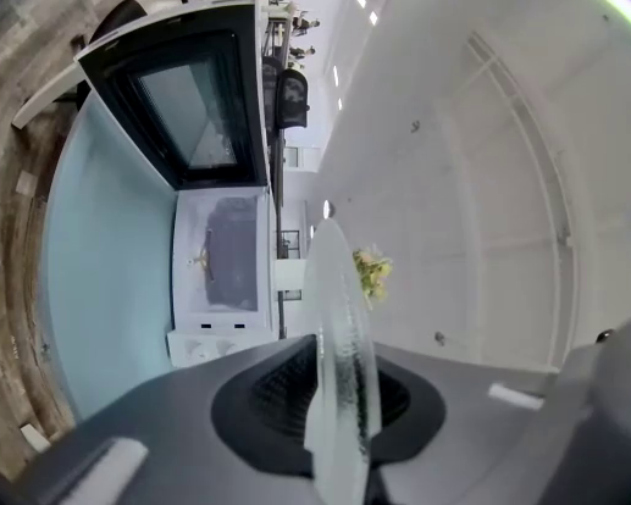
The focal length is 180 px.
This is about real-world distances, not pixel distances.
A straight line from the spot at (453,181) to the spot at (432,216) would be 2.2 ft long.
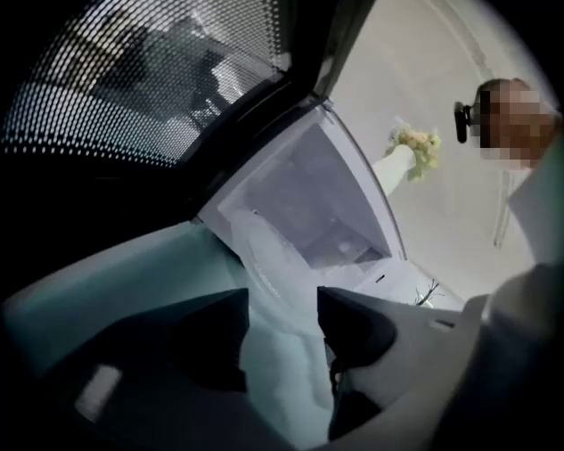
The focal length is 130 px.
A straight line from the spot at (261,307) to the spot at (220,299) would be 0.4 ft long.
